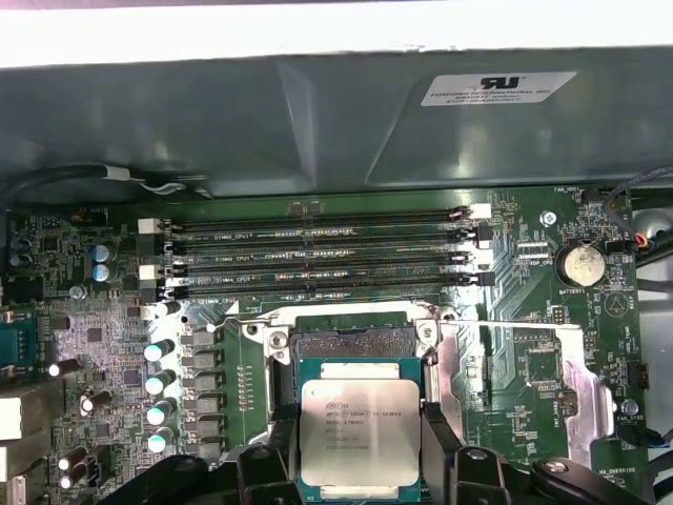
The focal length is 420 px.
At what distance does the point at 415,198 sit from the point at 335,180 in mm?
44

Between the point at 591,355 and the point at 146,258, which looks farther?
the point at 591,355

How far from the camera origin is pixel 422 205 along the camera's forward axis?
0.200 metres

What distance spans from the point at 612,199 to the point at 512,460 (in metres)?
0.132

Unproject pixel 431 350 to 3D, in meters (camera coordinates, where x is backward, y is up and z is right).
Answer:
(-0.195, -0.044, 0.045)

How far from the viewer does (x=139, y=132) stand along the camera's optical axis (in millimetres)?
114

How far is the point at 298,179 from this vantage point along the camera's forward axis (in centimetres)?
17.8

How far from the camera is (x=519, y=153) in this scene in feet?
0.495

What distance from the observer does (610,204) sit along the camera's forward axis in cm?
20.5

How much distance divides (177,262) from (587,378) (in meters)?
0.176

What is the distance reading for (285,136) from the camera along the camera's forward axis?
121 millimetres

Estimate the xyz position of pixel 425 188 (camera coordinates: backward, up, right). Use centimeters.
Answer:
(-20.0, 3.3, 4.4)

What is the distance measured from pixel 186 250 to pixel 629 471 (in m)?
0.240

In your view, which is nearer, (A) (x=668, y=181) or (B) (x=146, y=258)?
(B) (x=146, y=258)

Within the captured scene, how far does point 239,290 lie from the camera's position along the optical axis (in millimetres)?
198

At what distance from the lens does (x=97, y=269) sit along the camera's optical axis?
18.9 cm

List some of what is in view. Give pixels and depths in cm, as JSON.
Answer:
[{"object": "cpu", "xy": [361, 431], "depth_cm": 14.7}, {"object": "coin battery", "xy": [579, 265], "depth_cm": 19.8}, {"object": "open metal-framed socket", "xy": [358, 341], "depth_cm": 19.6}]
